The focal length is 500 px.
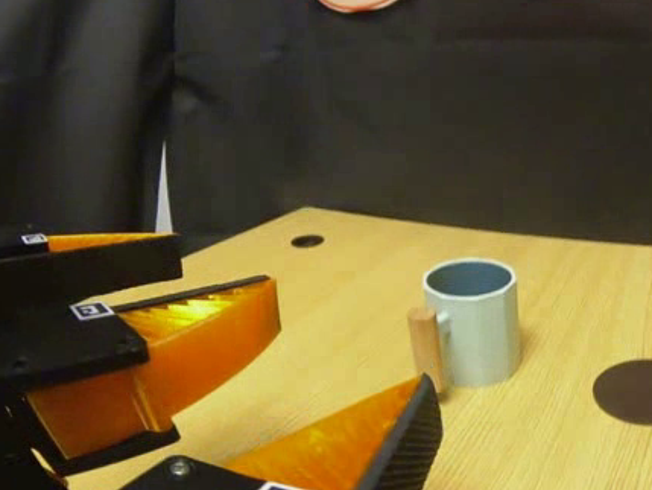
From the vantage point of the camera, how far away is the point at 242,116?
3.020ft

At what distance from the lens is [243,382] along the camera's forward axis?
0.447 m

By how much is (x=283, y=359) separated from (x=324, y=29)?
59.2 centimetres

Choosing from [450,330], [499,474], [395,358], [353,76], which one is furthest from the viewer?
[353,76]

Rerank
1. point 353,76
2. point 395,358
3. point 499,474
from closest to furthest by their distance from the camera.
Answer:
1. point 499,474
2. point 395,358
3. point 353,76

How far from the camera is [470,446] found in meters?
0.318

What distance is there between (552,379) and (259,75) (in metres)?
0.763

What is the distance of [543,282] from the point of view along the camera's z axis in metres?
0.525

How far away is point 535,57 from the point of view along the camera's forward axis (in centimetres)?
53.3

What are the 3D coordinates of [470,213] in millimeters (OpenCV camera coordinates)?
(225, -55, 735)

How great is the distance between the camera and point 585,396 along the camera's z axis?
0.330 metres

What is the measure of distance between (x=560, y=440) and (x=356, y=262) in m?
0.422

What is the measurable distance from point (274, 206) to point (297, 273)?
374mm

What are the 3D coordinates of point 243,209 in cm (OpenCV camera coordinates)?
(-17.8, -7.7, 102.8)

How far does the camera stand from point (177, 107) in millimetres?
976

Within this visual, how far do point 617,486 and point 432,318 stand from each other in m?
0.182

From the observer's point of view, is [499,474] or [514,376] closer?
[499,474]

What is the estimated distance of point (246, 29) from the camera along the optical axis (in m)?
0.837

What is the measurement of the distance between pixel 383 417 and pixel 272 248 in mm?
648

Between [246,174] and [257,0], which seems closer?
[257,0]

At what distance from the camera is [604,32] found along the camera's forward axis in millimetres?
453

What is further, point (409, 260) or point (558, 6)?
point (409, 260)

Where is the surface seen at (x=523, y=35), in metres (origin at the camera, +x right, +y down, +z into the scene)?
(0.233, -0.303, 0.528)
